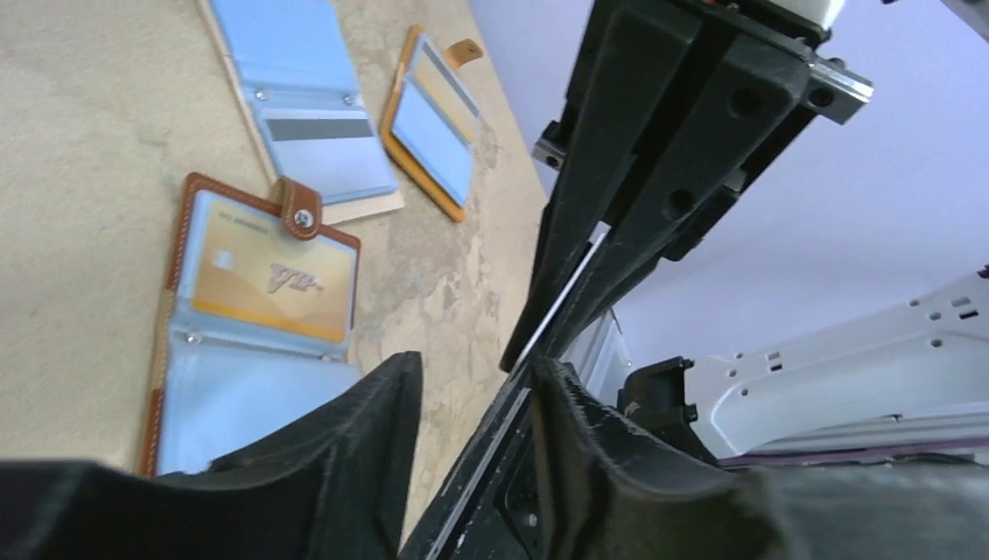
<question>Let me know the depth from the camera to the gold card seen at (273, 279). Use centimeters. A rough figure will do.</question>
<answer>~25cm</answer>
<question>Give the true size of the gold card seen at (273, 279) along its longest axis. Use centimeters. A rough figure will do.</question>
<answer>~8cm</answer>
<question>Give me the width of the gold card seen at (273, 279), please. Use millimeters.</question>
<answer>~50mm</answer>
